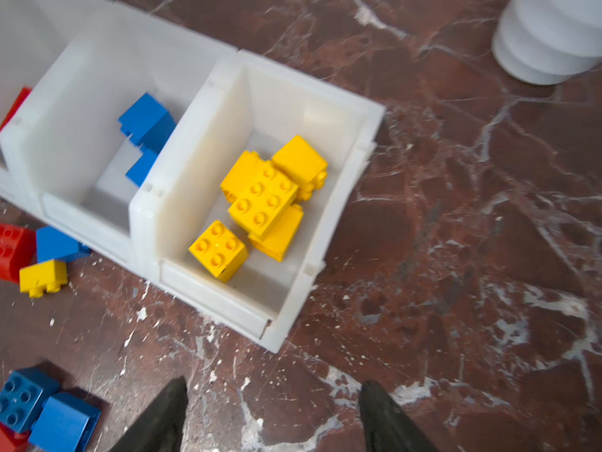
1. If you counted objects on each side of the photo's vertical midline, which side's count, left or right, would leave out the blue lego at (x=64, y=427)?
right
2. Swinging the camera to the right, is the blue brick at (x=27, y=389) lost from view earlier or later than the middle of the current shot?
earlier
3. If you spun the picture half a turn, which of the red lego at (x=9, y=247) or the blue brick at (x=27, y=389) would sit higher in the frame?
the blue brick
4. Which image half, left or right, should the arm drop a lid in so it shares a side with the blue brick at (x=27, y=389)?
left
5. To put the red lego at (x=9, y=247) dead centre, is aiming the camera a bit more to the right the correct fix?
no
